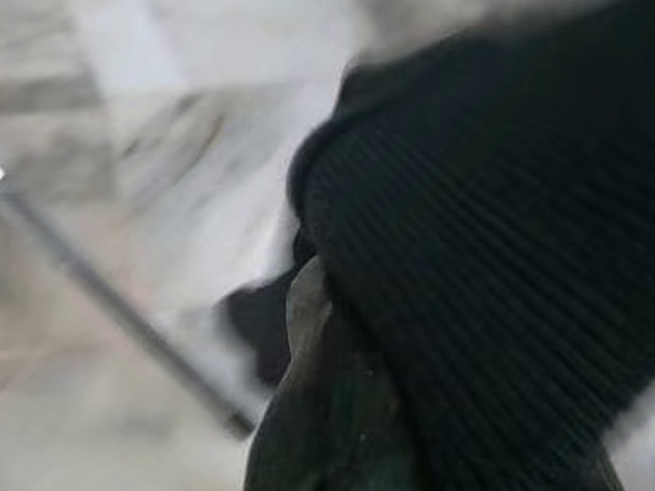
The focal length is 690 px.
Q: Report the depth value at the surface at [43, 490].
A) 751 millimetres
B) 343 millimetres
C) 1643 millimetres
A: A
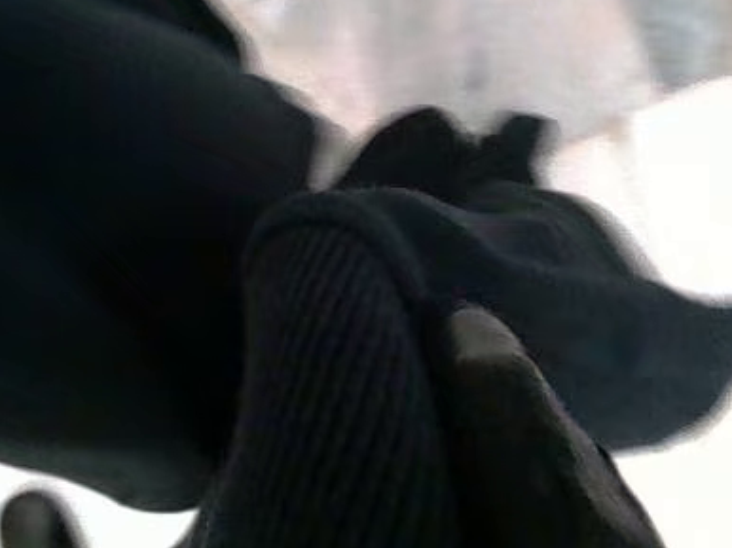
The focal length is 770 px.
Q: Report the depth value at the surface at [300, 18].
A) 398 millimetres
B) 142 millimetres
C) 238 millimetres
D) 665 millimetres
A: D
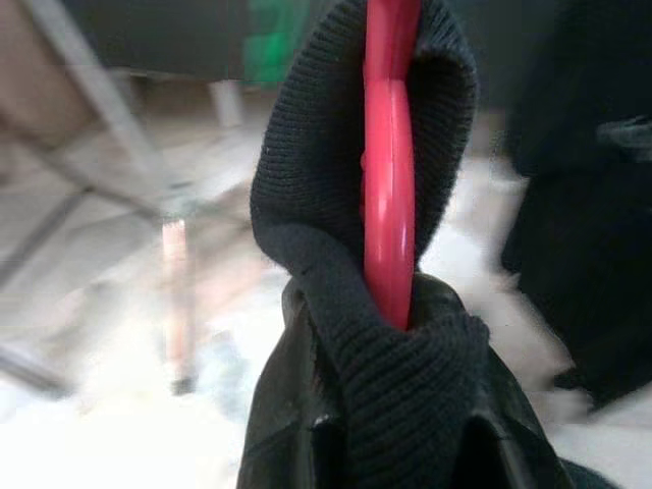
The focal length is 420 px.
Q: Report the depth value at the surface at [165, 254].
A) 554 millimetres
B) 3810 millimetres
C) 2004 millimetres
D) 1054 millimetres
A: D
